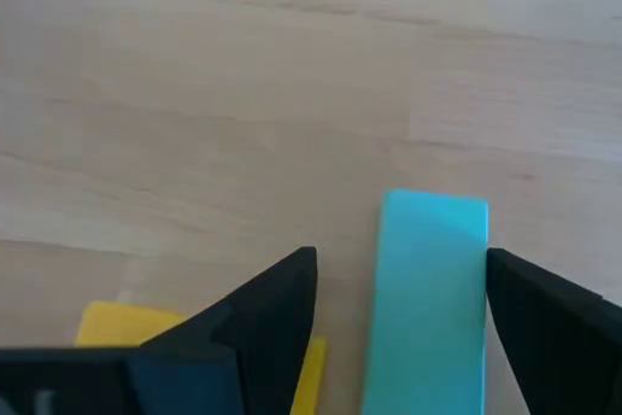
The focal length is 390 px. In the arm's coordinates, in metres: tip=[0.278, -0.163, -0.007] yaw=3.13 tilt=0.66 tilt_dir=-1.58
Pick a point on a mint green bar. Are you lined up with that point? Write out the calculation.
Mint green bar: at (426, 293)
Spot straight below the gripper: (407, 259)
Error right in the image ≈ 0.005 m
Error up in the image ≈ -0.010 m
Image right, in the arm's axes = (cos(yaw), sin(yaw)) = (cos(3.13), sin(3.13)) = (-1.000, 0.012)
Image up, in the arm's axes = (-sin(yaw), cos(yaw)) = (-0.012, -1.000)
Move = error right × image right + error up × image up = 0.005 × (-1.000, 0.012) + (-0.010) × (-0.012, -1.000) = (-0.005, 0.010) m
Target = tip + move = (0.278, -0.163) + (-0.005, 0.010) = (0.273, -0.153) m
Distance to move = √((-0.005)² + 0.010²) = 0.011 m
Lined up (within 0.02 m)? 0.011 < 0.02, so yes
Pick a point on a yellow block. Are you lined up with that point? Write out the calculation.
Yellow block: at (118, 325)
Spot straight below the gripper: (407, 259)
Error right in the image ≈ -0.077 m
Error up in the image ≈ -0.018 m
Image right, in the arm's axes = (cos(yaw), sin(yaw)) = (cos(3.13), sin(3.13)) = (-1.000, 0.012)
Image up, in the arm's axes = (-sin(yaw), cos(yaw)) = (-0.012, -1.000)
Move = error right × image right + error up × image up = -0.077 × (-1.000, 0.012) + (-0.018) × (-0.012, -1.000) = (0.077, 0.017) m
Target = tip + move = (0.278, -0.163) + (0.077, 0.017) = (0.355, -0.146) m
Distance to move = √(0.077² + 0.017²) = 0.079 m
Lined up (within 0.02 m)? 0.079 ≥ 0.02, so no
